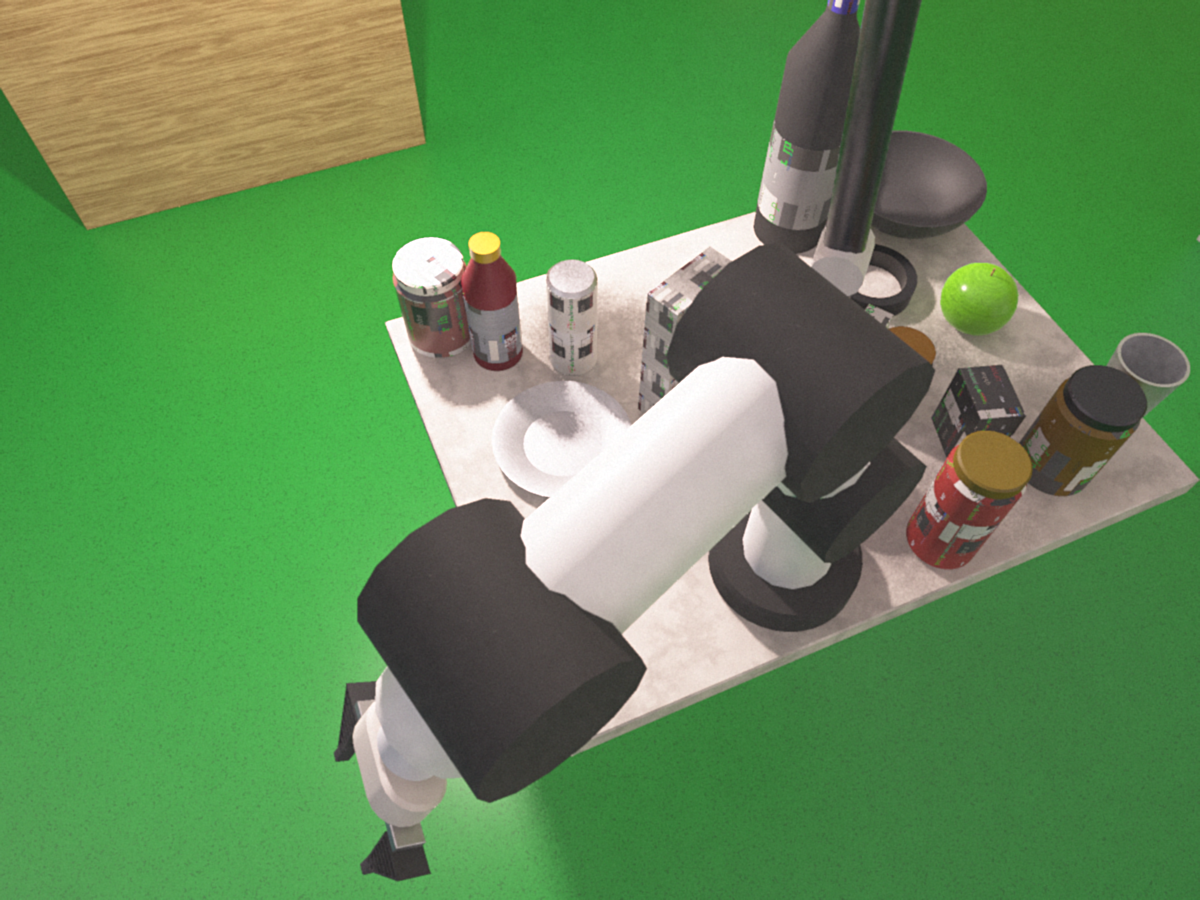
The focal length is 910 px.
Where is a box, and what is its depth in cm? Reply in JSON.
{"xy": [977, 405], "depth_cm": 89.1}
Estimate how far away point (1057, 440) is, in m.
0.878
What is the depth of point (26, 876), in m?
1.425
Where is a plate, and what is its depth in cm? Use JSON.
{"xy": [555, 433], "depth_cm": 96.9}
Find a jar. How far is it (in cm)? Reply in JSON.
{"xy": [432, 297], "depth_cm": 94.5}
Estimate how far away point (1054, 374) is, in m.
1.027
